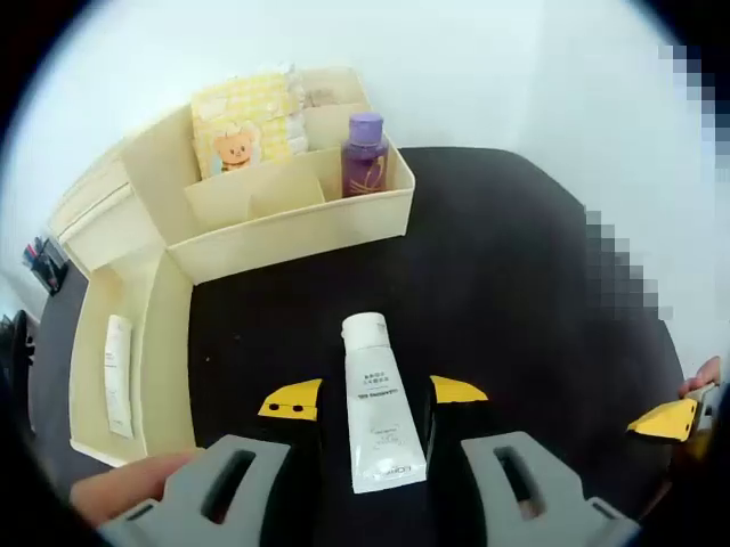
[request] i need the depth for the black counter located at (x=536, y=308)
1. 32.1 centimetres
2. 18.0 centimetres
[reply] 2
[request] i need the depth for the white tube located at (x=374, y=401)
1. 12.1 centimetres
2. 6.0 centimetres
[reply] 1
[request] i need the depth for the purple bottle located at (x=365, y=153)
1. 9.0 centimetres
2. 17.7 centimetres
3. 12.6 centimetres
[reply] 2
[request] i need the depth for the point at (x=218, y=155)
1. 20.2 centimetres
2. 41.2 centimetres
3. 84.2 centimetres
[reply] 1
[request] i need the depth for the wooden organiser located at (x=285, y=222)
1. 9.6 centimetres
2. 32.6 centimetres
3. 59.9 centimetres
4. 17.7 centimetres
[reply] 4
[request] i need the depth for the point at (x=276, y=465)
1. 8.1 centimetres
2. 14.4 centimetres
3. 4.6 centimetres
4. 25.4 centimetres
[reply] 3
